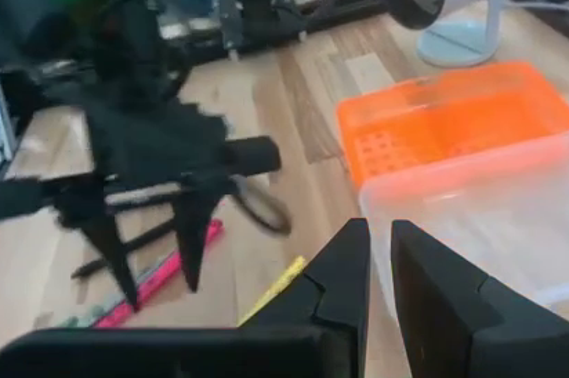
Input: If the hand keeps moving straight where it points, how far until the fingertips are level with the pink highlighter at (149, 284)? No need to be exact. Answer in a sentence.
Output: The gripper's remaining advance to be level with the pink highlighter at (149, 284) is 9 in.
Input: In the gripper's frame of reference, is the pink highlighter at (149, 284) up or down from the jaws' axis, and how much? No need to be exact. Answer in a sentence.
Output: The up/down move of the end effector in its own frame that lines it up with the pink highlighter at (149, 284) is 7 in down.
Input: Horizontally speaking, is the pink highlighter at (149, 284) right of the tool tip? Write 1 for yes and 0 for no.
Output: 0
